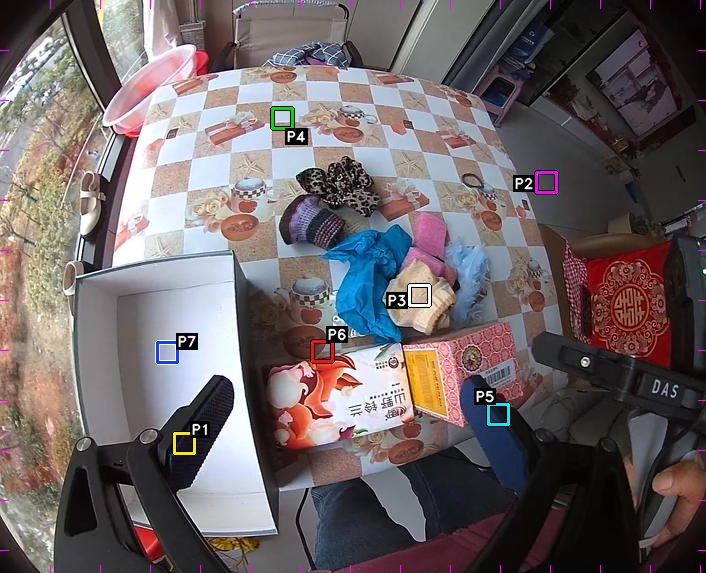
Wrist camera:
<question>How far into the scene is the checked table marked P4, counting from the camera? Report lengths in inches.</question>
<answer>Looks like 14.9 inches.</answer>
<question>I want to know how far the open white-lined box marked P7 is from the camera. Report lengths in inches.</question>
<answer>I'd estimate 11.1 inches.</answer>
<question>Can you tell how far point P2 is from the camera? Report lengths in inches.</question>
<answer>Close to 53.0 inches.</answer>
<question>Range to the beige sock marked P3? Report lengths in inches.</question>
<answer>Estimated at 10.5 inches.</answer>
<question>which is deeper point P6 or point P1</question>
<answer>Point P6 is further away.</answer>
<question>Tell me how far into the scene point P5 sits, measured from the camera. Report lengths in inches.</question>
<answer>Looks like 3.0 inches.</answer>
